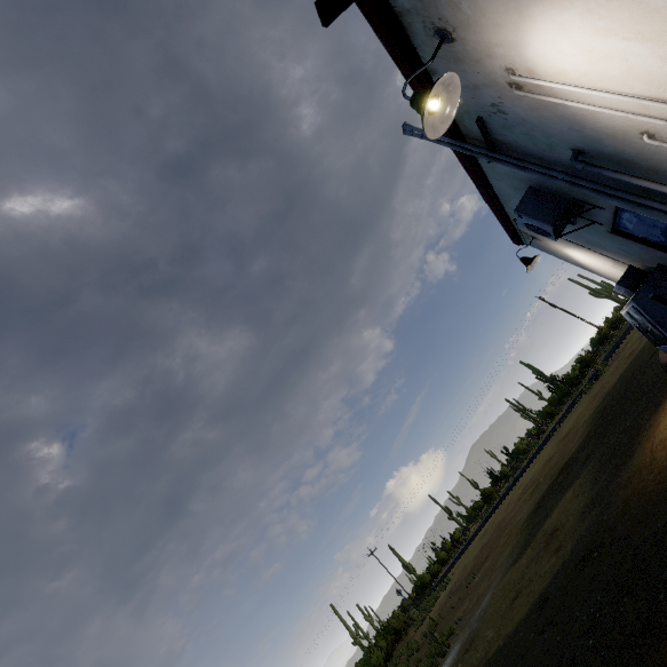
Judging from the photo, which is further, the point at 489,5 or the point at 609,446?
the point at 609,446

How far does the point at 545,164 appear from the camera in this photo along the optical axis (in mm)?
4082

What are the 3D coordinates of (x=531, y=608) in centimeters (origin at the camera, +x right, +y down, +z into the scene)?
(413, 568, 782)

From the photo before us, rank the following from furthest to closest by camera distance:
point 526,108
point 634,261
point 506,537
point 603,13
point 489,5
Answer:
point 506,537 > point 634,261 > point 526,108 > point 489,5 > point 603,13

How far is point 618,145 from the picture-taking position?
3021mm

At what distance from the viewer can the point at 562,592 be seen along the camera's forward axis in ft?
21.7

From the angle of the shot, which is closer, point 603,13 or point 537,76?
point 603,13

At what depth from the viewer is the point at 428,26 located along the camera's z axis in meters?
2.79

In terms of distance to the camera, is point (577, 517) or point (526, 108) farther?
point (577, 517)

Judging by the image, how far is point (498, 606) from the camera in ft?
34.1

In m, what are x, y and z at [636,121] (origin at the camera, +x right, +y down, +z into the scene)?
(2.22, -1.56, 2.62)

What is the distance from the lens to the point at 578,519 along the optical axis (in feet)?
28.9

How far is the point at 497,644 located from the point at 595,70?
10.7 meters

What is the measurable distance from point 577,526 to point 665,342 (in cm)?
525

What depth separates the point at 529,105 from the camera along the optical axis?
3.13 metres

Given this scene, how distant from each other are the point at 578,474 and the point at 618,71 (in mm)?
13106

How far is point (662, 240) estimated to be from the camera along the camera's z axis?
4635 millimetres

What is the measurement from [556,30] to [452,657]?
1547 cm

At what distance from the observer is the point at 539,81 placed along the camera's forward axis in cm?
267

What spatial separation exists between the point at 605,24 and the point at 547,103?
103cm

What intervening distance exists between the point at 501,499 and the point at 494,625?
1058 inches

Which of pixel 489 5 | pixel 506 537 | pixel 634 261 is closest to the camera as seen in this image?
pixel 489 5

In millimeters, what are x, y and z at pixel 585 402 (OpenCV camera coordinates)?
(16293, 4348, 23785)
